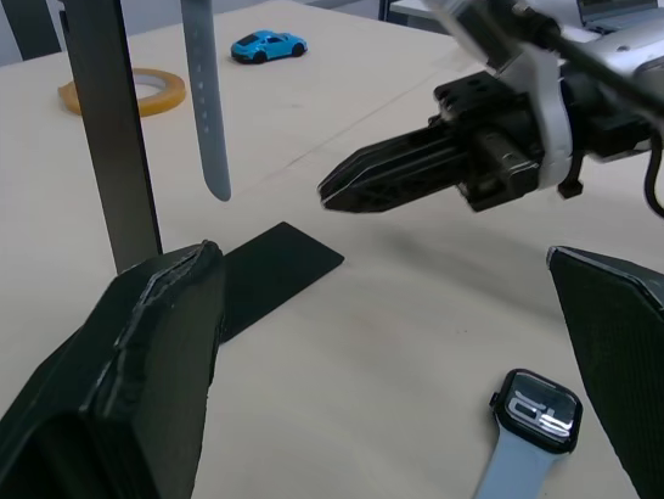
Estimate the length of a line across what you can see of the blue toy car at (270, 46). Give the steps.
Real span ~ 9.7 cm
Endpoints: (231, 46), (307, 46)
Apparent span = 307 - 231 = 76 px
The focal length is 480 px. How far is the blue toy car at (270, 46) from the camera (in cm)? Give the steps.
Depth = focal length * real span / apparent span = 480 * 9.7 / 76 = 61.3 cm
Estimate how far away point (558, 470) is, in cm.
19.5
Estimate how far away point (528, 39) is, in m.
0.191
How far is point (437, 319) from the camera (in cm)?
25.7
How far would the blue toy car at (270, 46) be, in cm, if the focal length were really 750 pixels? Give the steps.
Depth = focal length * real span / apparent span = 750 * 9.7 / 76 = 95.7 cm
